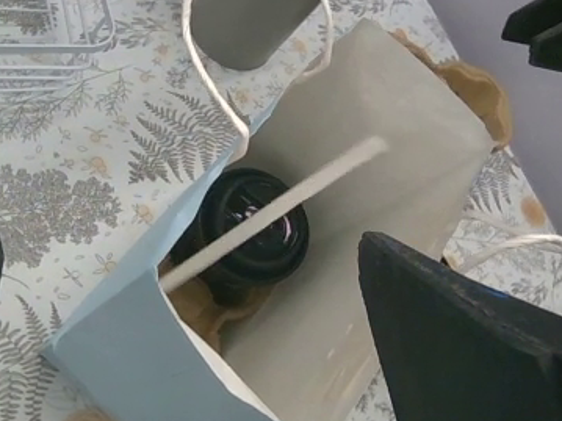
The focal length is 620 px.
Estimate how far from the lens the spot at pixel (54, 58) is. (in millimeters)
In this image, the depth of the spot at pixel (54, 58) is roughly 545 mm.

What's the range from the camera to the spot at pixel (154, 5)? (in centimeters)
In this image, the depth of the spot at pixel (154, 5) is roughly 62.5 cm.

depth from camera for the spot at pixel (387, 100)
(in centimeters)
The spot at pixel (387, 100) is at a depth of 39.6 cm.

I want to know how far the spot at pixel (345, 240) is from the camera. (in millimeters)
The range from the camera to the spot at pixel (345, 240) is 461 mm.

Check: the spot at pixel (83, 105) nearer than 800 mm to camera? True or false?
true

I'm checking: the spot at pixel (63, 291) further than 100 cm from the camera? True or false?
false

